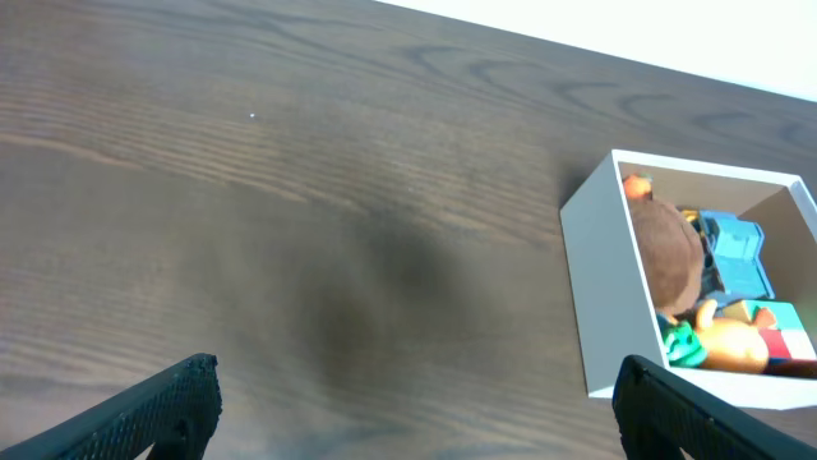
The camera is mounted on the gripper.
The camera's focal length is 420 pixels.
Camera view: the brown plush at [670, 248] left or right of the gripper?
right
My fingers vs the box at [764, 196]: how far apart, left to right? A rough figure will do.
right: 332 millimeters
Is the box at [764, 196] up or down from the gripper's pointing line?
down
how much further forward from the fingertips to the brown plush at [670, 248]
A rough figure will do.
211 millimeters
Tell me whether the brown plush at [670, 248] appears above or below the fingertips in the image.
above
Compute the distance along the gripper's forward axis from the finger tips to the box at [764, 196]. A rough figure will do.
292 millimeters
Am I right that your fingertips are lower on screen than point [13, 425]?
no
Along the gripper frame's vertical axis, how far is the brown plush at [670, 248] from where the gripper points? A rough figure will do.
down: 81 millimeters
